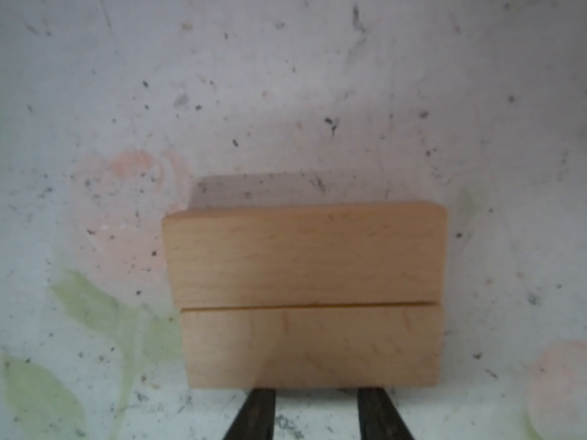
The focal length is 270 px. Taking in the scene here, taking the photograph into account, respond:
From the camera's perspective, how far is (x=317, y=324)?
2.99 inches

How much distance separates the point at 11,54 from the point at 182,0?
51 millimetres

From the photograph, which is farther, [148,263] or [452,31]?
[148,263]

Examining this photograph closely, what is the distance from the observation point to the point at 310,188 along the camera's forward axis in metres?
0.08

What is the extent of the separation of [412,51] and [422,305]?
0.07 metres

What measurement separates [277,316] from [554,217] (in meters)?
0.09

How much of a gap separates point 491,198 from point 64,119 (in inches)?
5.10

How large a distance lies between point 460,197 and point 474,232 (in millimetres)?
12

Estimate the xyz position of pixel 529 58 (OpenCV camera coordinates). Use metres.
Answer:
(0.066, -0.042, 0.072)

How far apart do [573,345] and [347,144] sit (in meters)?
0.10

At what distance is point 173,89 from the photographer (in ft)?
0.27

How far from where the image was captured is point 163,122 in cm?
8.5

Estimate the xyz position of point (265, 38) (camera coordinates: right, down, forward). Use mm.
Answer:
(-7, -47, 79)

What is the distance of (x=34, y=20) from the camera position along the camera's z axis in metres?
0.08

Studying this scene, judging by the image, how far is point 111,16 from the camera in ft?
0.27

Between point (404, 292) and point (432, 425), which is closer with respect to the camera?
point (404, 292)

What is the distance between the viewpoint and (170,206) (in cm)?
9.0

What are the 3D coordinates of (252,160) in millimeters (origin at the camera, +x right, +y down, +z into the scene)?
(-12, -17, 85)

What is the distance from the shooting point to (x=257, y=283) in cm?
7.6

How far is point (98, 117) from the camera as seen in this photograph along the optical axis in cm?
8.7

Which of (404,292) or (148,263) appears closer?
(404,292)
